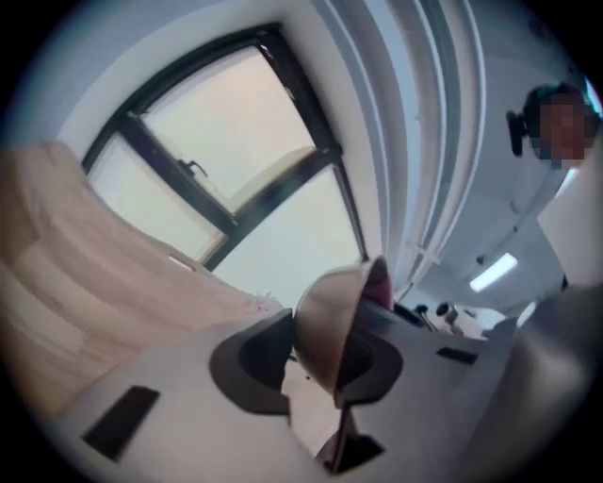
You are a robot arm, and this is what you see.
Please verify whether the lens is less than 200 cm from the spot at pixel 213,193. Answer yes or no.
Yes
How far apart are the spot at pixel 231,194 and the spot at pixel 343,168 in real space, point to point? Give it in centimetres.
82.5 cm
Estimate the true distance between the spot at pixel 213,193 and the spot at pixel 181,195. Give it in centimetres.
17.6 cm
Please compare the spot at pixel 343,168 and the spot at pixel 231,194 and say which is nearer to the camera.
The spot at pixel 231,194
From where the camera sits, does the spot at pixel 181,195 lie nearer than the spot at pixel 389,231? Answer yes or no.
Yes
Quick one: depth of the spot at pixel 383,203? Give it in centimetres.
104.6 cm
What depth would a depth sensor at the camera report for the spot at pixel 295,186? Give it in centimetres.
84.0 cm
